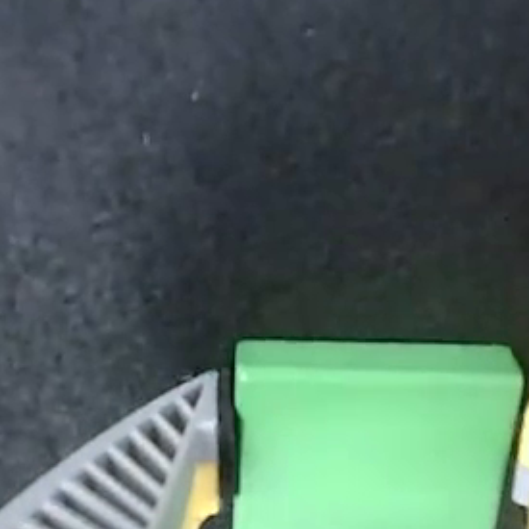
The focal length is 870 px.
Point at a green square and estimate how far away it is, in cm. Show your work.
Pixel: (376, 443)
Opposite edges: (241, 464), (504, 469)
Apparent size = √((504 - 241)² + (469 - 464)²) = 263 px
Physical size ≈ 3.3 cm
Depth = focal length · physical size / apparent size = 870 · 3.3 / 263 = 10.9 cm
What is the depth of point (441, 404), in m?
0.107
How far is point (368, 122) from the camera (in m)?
0.092
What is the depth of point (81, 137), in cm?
9.2
